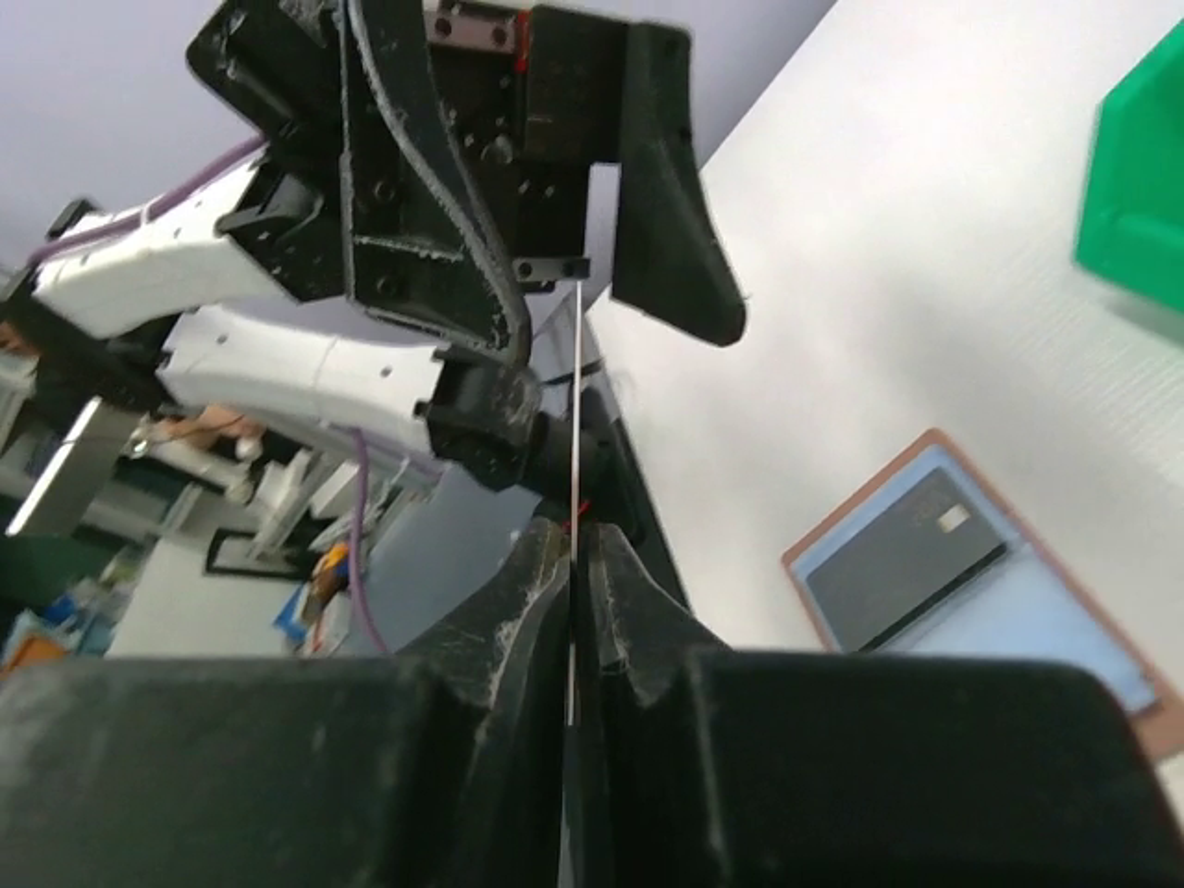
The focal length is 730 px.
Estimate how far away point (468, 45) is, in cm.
23.0
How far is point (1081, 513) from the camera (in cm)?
27.7
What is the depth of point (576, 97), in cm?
24.7
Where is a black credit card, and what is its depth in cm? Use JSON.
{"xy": [931, 541], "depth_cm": 31.5}
